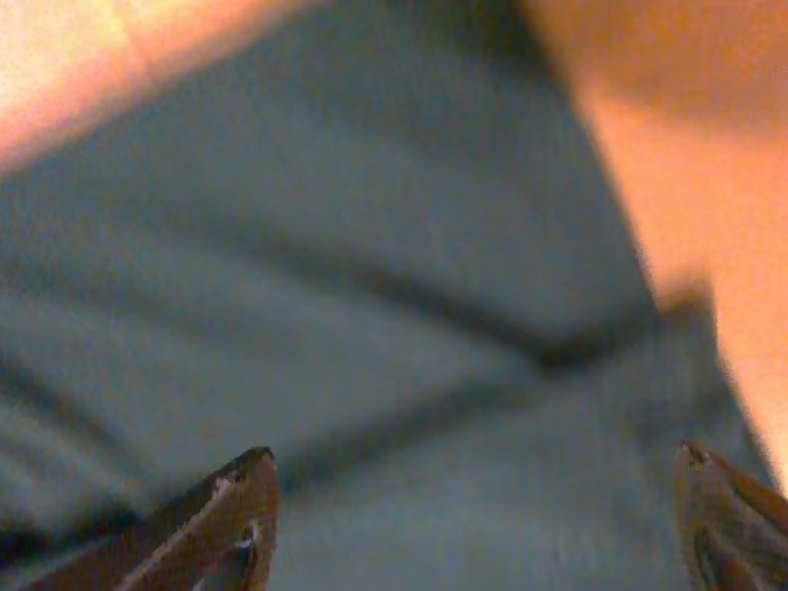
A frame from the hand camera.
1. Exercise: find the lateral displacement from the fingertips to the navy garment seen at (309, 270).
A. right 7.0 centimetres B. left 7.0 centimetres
B.
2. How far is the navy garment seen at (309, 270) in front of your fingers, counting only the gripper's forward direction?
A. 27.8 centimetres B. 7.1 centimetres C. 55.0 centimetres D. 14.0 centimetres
D.
